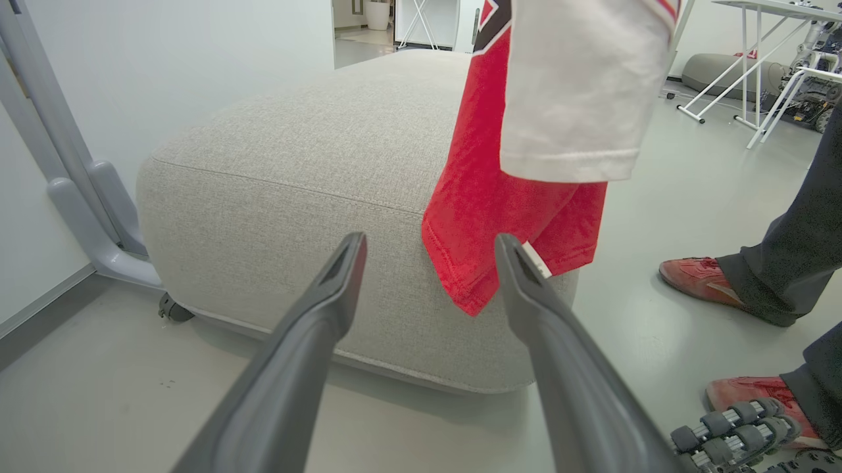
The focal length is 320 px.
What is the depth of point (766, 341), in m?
0.627
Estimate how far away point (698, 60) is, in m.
3.065
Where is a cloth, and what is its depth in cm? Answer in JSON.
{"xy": [487, 202], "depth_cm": 24.7}
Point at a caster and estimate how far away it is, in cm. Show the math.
Location: (168, 311)
Edges: (159, 301), (184, 321)
Span in the image = √((184 - 159)² + (321 - 301)²) = 32 px
Real span ≈ 5.3 cm
Depth = focal length · real span / span in the image = 320 · 5.3 / 32 = 53.0 cm
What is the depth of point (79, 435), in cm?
39.5
